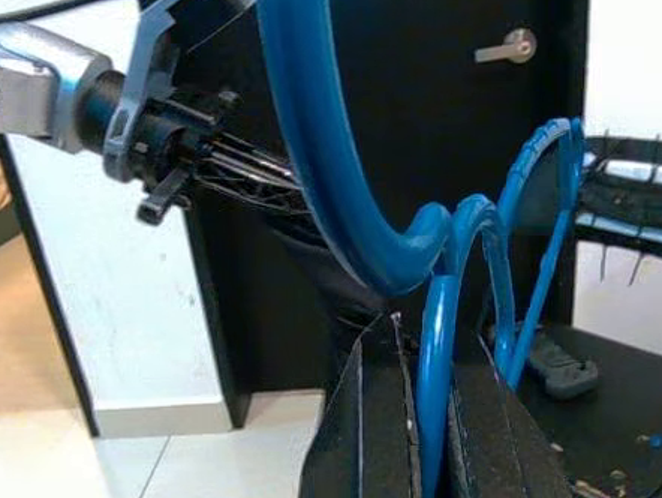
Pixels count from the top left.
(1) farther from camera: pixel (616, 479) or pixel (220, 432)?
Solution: pixel (220, 432)
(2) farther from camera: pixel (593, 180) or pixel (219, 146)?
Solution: pixel (593, 180)
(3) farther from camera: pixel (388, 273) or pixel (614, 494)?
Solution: pixel (614, 494)
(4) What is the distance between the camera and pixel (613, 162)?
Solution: 35 in
